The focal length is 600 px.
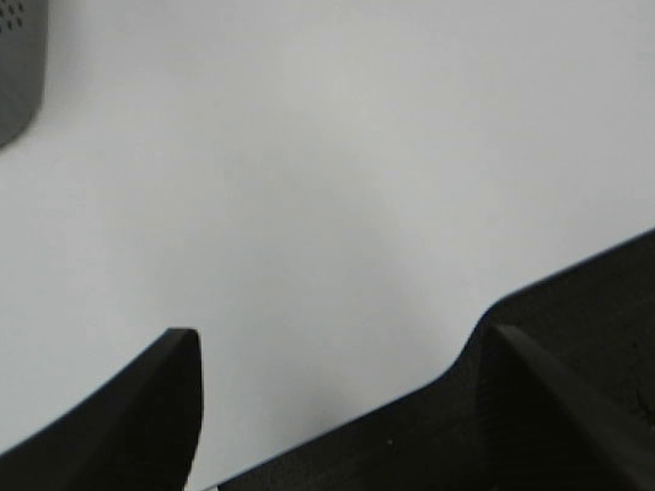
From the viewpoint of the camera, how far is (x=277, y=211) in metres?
0.367

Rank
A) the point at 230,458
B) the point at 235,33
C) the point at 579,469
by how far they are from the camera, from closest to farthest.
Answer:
the point at 579,469
the point at 230,458
the point at 235,33

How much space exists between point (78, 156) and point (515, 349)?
343 mm

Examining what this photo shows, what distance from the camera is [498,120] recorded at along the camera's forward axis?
386mm

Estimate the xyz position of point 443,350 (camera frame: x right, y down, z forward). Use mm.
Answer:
(64, 58, 338)

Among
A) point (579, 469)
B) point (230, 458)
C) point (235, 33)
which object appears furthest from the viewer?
point (235, 33)

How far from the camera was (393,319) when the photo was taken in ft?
1.129

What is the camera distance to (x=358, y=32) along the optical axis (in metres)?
0.411

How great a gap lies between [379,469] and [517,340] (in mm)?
1006

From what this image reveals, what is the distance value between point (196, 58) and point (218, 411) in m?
0.230

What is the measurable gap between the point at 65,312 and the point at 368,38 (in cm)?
25.8

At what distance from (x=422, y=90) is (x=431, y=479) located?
824 mm

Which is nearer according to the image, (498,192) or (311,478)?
(498,192)

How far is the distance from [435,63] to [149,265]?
226mm

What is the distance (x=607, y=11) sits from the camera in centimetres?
41.1

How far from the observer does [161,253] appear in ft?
1.180

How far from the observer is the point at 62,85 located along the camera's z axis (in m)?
0.400

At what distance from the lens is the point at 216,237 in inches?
14.28

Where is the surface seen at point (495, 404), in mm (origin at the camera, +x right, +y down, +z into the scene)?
(30, 29, 111)

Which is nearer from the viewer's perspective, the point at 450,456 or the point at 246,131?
the point at 246,131

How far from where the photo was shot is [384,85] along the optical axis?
0.398m

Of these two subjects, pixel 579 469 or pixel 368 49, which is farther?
pixel 368 49

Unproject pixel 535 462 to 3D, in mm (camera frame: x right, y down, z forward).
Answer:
(32, 33, 96)
